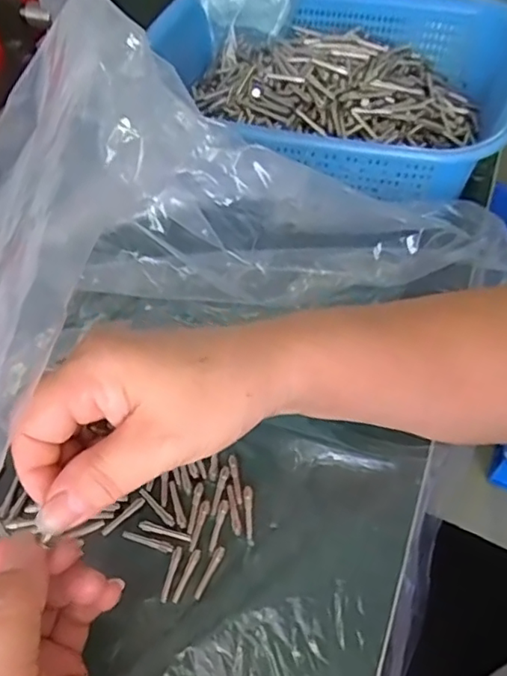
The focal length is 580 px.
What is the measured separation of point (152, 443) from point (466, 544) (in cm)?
44.5

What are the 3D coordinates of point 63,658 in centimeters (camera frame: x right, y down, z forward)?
(-8.4, 14.2, 23.4)

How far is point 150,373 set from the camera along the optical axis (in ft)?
0.734

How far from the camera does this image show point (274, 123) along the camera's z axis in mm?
459

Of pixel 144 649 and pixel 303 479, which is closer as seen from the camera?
pixel 144 649

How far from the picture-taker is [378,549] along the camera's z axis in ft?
0.952

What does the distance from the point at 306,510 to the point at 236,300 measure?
4.76 inches

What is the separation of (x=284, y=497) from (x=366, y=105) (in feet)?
0.990

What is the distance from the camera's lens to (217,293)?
0.325 meters

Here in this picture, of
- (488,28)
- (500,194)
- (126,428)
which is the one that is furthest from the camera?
(500,194)

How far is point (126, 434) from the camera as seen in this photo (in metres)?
0.222

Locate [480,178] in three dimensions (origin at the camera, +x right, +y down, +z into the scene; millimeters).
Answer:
(169, -117, 478)

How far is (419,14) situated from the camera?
0.503 meters

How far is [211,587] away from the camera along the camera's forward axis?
11.09 inches

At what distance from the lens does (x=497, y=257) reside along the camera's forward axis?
406 millimetres

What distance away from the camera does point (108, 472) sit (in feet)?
0.725

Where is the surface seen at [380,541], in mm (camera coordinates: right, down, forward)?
(64, 105, 293)

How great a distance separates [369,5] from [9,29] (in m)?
0.305

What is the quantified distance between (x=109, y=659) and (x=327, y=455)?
0.157m

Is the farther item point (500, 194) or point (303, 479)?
point (500, 194)

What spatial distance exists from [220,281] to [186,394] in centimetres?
10.8

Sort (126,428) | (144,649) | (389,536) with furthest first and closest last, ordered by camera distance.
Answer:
(389,536), (144,649), (126,428)

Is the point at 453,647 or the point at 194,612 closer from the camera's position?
the point at 194,612
